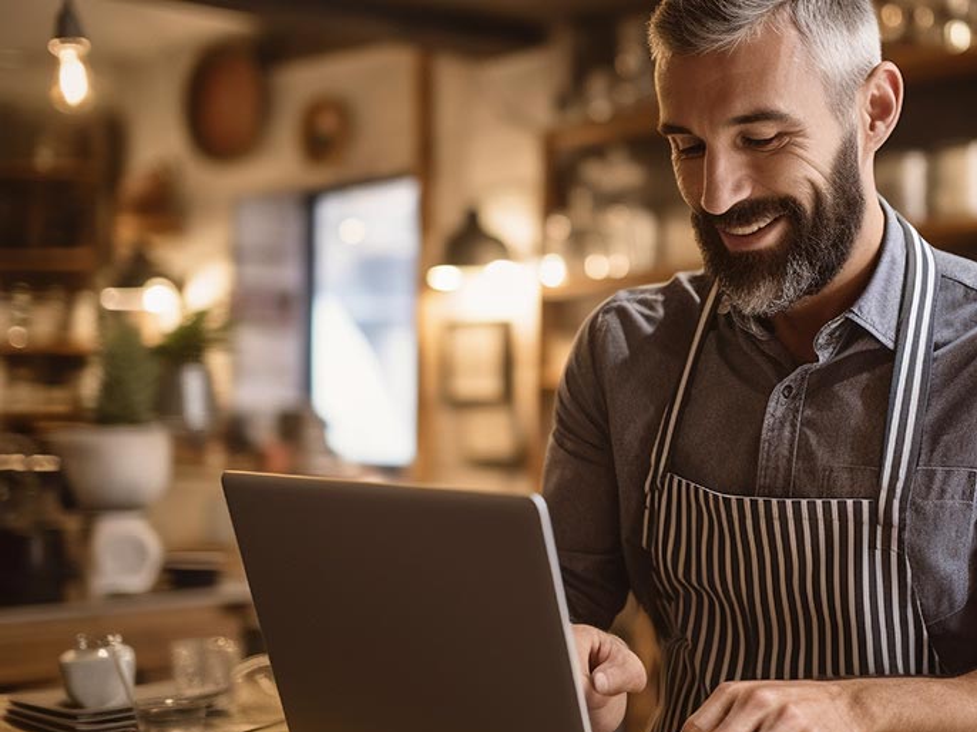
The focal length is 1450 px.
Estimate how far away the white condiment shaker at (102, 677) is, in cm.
167.2
